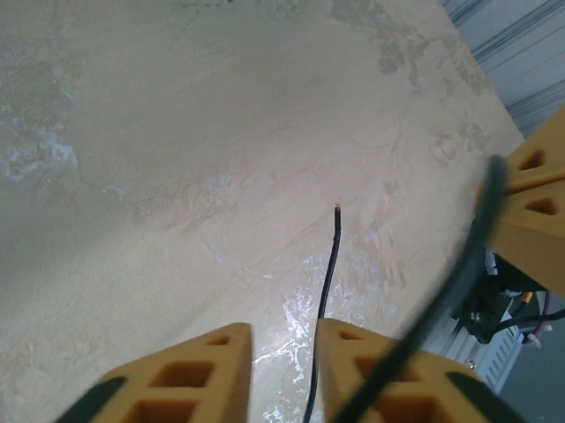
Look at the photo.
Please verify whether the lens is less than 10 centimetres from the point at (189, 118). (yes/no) No.
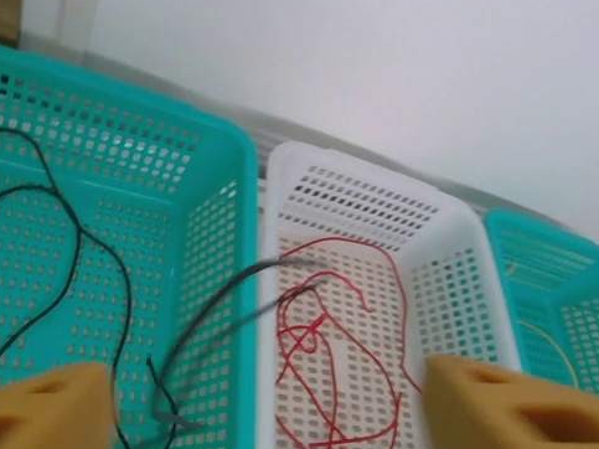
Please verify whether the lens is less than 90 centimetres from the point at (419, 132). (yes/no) Yes.
